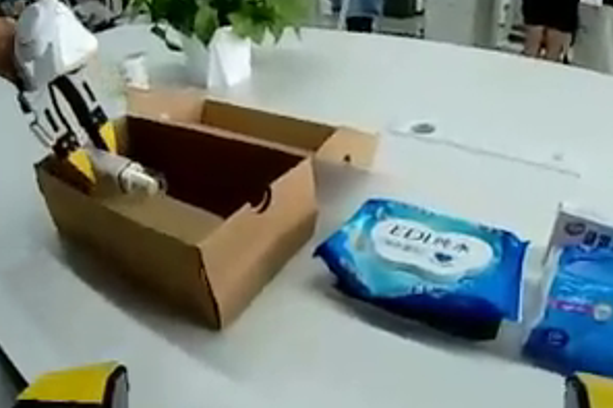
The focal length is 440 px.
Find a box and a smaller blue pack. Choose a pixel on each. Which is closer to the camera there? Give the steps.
Box: at (201, 243), depth ≈ 29.6 cm
Smaller blue pack: at (442, 270), depth ≈ 33.7 cm
Compare the depths: 29.6 < 33.7
Closer: box
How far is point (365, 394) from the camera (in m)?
0.29
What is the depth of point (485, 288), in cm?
31.6
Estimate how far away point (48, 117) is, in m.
0.36
